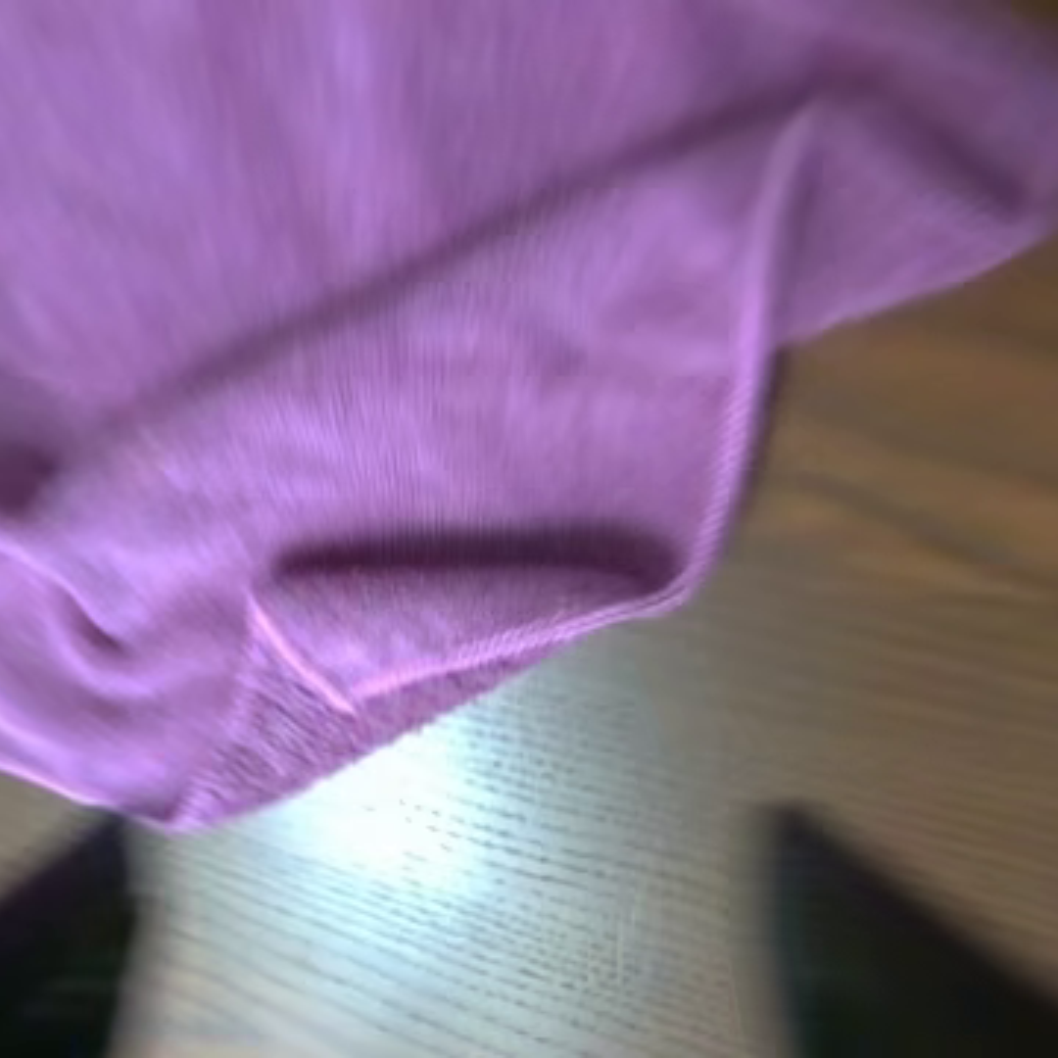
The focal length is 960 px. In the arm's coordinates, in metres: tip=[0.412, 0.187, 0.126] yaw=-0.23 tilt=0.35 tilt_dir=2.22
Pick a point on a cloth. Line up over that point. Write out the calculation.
Cloth: at (260, 307)
Where the gripper would land: (595, 570)
Offset right in the picture ≈ -0.082 m
Offset up in the picture ≈ 0.057 m
Picture right, in the arm's axes = (cos(yaw), sin(yaw)) = (cos(-0.23), sin(-0.23)) = (0.974, -0.228)
Picture up, in the arm's axes = (-sin(yaw), cos(yaw)) = (0.228, 0.974)
Move = offset right × picture right + offset up × picture up = -0.082 × (0.974, -0.228) + 0.057 × (0.228, 0.974) = (-0.067, 0.074) m
Target = tip + move = (0.412, 0.187) + (-0.067, 0.074) = (0.345, 0.261) m
Length of the move = √((-0.067)² + 0.074²) = 0.100 m
Lined up to begin with (within 0.02 m)? 0.100 ≥ 0.02, so no
